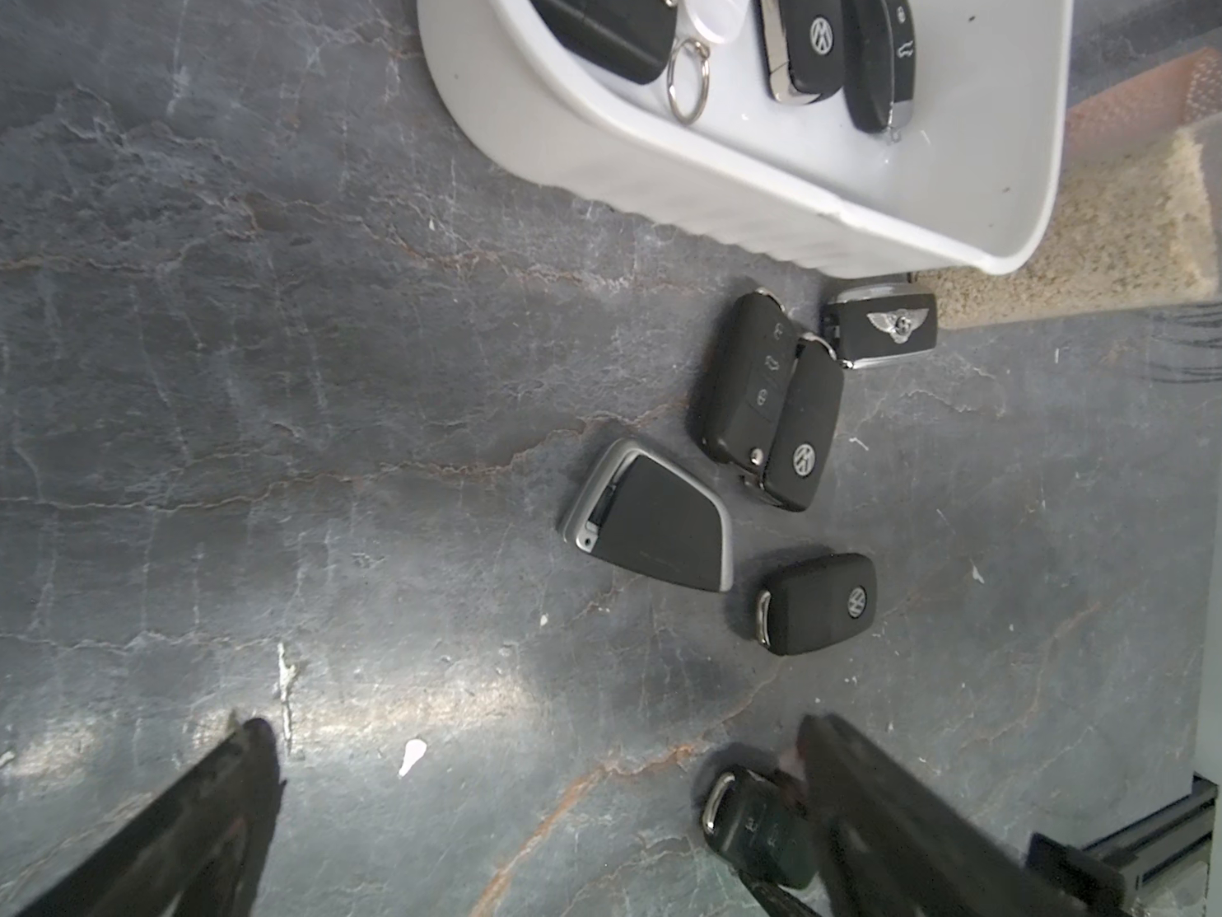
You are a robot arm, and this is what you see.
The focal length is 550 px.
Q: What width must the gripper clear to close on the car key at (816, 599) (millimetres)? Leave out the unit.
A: 36
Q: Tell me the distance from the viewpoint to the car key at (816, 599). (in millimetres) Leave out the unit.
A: 234
